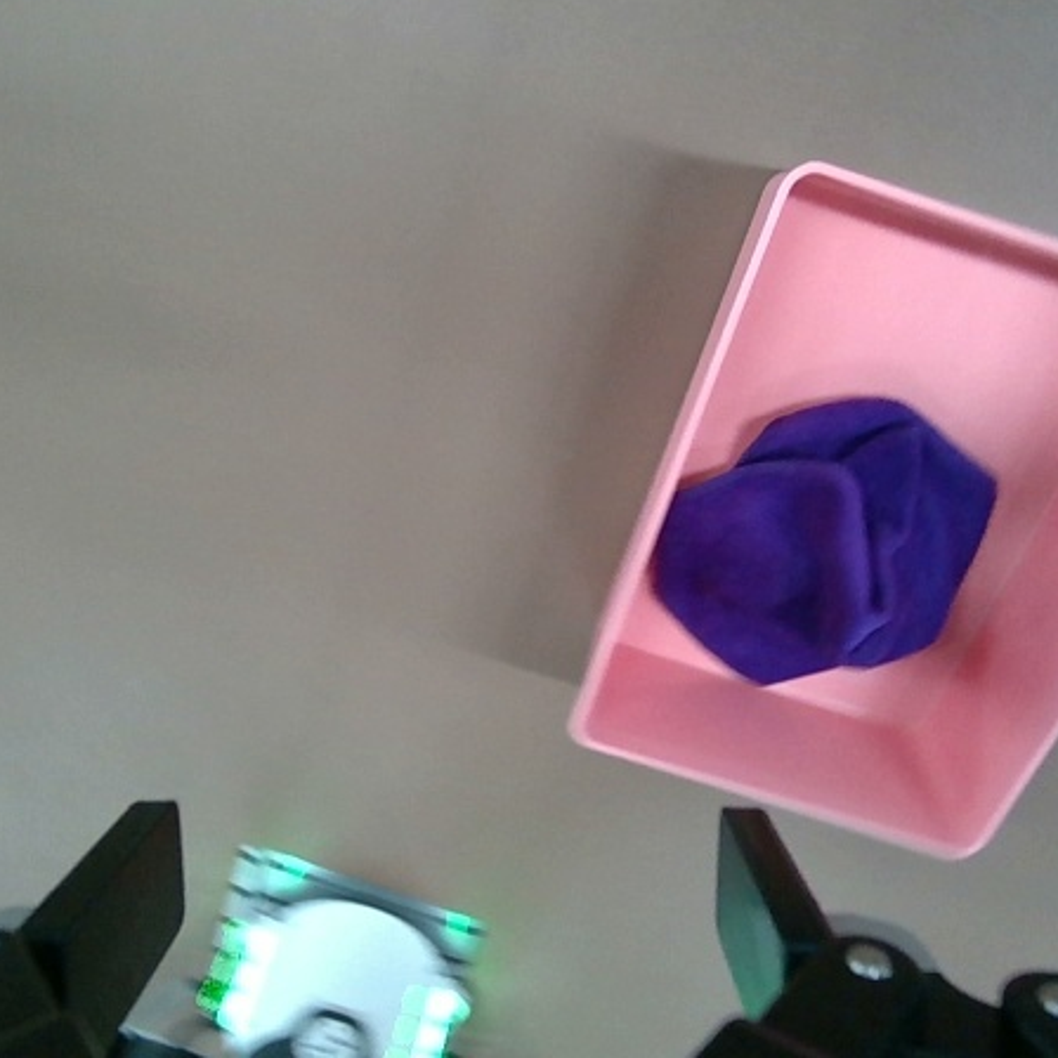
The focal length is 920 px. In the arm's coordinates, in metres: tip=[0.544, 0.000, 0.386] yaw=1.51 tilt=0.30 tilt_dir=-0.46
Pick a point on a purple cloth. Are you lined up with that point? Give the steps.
Purple cloth: at (834, 539)
Spot straight below the gripper: (574, 344)
Error right in the image ≈ 0.147 m
Error up in the image ≈ -0.096 m
Image right, in the arm's axes = (cos(yaw), sin(yaw)) = (cos(1.51), sin(1.51)) = (0.061, 0.998)
Image up, in the arm's axes = (-sin(yaw), cos(yaw)) = (-0.998, 0.061)
Move = error right * image right + error up * image up = 0.147 * (0.061, 0.998) + (-0.096) * (-0.998, 0.061) = (0.105, 0.141) m
Target = tip + move = (0.544, 0.000) + (0.105, 0.141) = (0.649, 0.141) m
Length of the move = sqrt(0.105^2 + 0.141^2) = 0.176 m
Lined up (within 0.02 m)? 0.176 >= 0.02, so no
